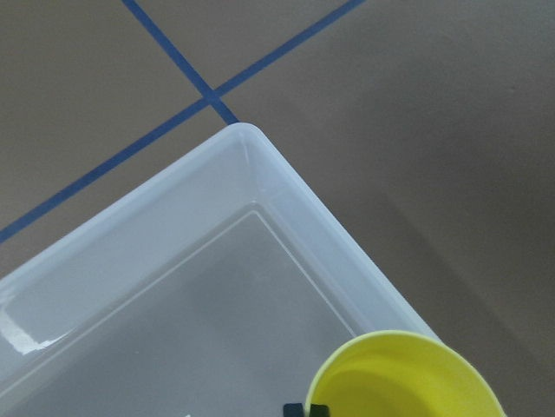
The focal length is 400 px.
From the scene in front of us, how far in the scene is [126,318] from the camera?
0.953 ft

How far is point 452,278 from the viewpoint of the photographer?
295mm

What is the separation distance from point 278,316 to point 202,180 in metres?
0.113

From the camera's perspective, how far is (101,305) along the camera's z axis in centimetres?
28.6

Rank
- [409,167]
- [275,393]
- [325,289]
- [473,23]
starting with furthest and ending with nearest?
[473,23]
[409,167]
[325,289]
[275,393]

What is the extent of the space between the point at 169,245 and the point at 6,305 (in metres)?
0.105

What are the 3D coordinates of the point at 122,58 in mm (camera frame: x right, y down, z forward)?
(-141, -139, 367)

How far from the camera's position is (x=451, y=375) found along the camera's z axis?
189mm

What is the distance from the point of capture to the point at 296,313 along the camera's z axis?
289 millimetres

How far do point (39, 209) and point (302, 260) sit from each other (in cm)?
21.2

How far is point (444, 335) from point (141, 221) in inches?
8.57

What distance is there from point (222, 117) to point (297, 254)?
0.443 ft

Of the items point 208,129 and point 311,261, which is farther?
point 208,129

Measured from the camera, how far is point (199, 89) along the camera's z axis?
13.94 inches

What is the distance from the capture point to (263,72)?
35.8 centimetres

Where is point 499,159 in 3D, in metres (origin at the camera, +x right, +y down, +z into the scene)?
(0.179, -0.042, 0.325)

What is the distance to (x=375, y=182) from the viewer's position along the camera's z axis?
1.055 feet

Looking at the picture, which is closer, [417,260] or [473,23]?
[417,260]

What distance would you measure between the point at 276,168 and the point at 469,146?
189 millimetres

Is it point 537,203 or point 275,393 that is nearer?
point 275,393

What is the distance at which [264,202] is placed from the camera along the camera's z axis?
1.018 feet

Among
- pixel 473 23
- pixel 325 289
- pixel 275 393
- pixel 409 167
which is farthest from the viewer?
pixel 473 23

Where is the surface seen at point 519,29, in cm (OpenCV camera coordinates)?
(22.0, -16.5, 36.6)
